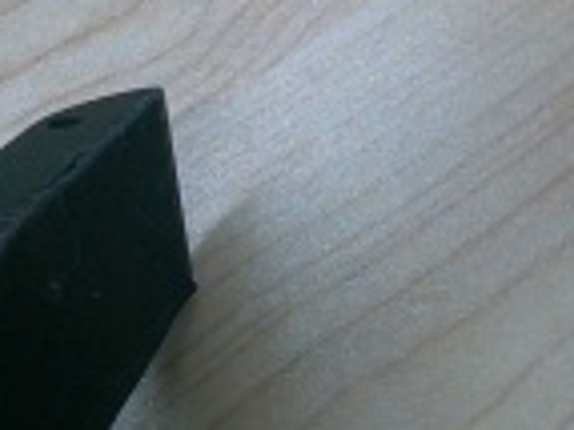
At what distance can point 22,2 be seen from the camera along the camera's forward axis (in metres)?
0.123

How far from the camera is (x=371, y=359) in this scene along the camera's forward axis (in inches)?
3.82

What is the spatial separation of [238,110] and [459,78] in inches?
1.08

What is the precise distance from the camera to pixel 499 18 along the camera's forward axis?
0.108 metres

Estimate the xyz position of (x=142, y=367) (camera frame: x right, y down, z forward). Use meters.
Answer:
(-0.012, 0.013, 0.083)

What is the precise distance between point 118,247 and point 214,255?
2.7 centimetres

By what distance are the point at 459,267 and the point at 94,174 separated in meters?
0.042

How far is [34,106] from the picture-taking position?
0.117m

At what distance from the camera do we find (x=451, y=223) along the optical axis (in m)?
0.100

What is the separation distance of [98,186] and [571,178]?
53 millimetres

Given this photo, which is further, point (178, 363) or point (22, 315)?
point (178, 363)

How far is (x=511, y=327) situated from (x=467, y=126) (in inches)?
0.99

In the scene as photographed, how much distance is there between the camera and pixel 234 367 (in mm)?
100

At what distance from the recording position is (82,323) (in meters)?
0.073

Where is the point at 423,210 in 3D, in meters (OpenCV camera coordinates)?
(0.016, 0.000, 0.101)

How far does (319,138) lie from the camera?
0.353 feet

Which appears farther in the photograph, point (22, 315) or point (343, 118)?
point (343, 118)

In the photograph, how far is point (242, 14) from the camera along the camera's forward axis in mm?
116

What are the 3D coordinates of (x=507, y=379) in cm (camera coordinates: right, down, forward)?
(2.4, 1.8, 9.3)

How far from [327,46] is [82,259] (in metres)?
0.050
